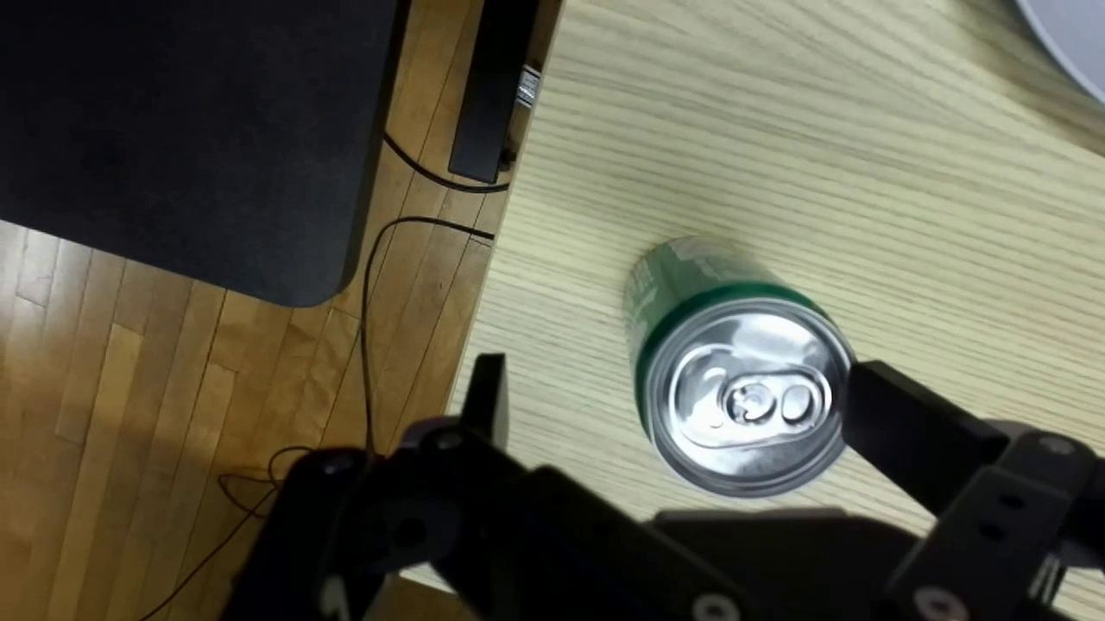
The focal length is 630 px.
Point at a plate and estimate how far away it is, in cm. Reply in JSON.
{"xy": [1079, 30], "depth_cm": 22.0}
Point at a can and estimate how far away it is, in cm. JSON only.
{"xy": [739, 370], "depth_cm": 16.0}
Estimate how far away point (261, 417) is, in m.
1.131
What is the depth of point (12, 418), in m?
1.180
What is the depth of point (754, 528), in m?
0.096
